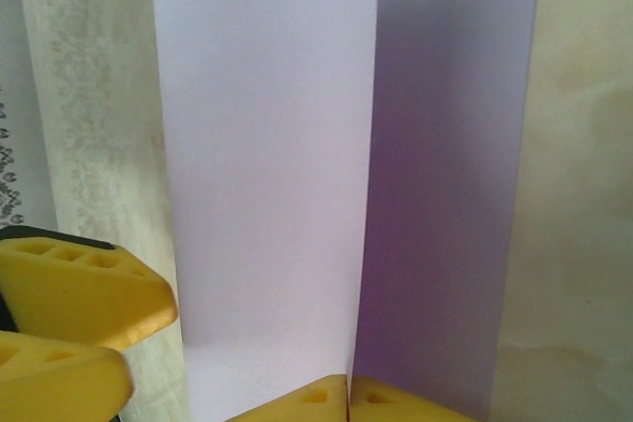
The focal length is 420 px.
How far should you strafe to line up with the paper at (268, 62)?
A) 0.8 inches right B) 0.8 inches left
B

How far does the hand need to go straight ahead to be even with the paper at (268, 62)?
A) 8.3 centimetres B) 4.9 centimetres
B

